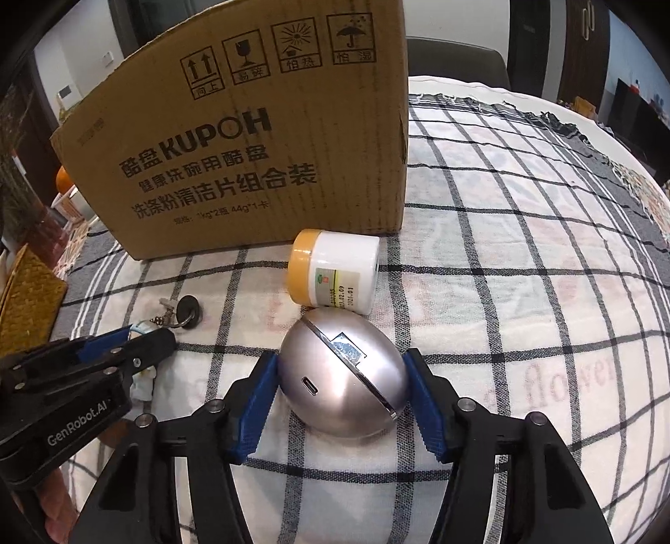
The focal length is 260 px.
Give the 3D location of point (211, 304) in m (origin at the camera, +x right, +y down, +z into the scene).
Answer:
(-0.081, 0.020, 0.156)

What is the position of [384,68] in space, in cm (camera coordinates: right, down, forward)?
(1.9, -8.2, 7.9)

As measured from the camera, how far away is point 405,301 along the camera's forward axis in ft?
0.46

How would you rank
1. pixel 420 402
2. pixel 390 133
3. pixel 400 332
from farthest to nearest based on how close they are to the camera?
pixel 400 332
pixel 390 133
pixel 420 402

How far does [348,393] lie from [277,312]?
2.88 inches

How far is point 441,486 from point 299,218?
0.537 ft

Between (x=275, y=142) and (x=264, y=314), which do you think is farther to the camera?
(x=264, y=314)

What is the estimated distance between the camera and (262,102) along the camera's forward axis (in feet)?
0.30

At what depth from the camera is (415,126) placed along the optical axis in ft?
0.88

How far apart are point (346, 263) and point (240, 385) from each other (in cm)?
6.7

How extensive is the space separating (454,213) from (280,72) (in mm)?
148

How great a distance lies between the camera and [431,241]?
0.16m

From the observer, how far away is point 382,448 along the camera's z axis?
96 mm

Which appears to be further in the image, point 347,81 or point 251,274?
point 251,274

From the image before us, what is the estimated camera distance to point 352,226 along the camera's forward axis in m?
0.16

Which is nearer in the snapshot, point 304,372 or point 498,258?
point 304,372

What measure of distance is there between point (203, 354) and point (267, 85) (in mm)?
145

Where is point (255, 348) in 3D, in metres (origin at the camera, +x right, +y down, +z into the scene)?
(-0.044, 0.042, 0.134)

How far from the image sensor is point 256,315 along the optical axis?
0.481 feet

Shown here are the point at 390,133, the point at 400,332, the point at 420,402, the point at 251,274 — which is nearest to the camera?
the point at 420,402

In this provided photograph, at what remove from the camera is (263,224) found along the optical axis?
0.518 feet

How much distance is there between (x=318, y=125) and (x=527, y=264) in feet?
0.50

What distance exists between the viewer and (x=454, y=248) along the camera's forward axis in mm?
155
